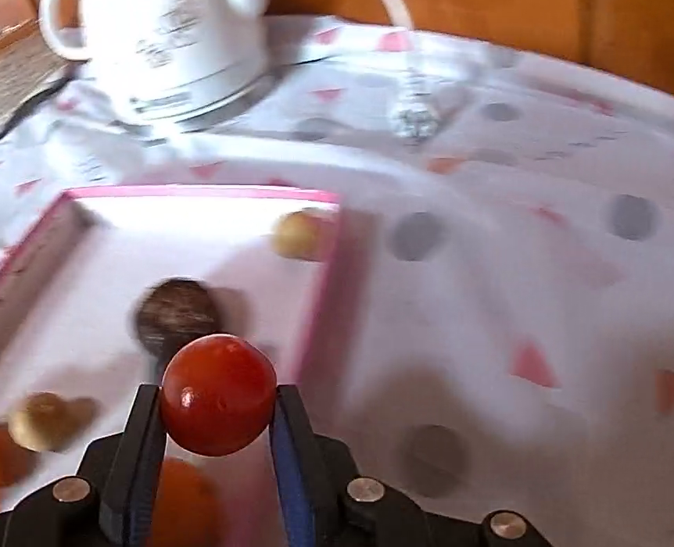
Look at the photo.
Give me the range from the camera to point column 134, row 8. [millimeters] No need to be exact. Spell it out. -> Two hundred eighty-nine millimetres.
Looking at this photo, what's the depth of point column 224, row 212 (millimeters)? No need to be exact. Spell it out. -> Two hundred sixty millimetres.
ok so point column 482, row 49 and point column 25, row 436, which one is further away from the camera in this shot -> Point column 482, row 49.
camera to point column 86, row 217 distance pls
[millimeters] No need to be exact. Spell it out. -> Two hundred eighty-eight millimetres.
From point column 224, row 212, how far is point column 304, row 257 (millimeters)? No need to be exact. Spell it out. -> Fifty-four millimetres.
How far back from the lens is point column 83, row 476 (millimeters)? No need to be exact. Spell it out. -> Seventy-six millimetres.
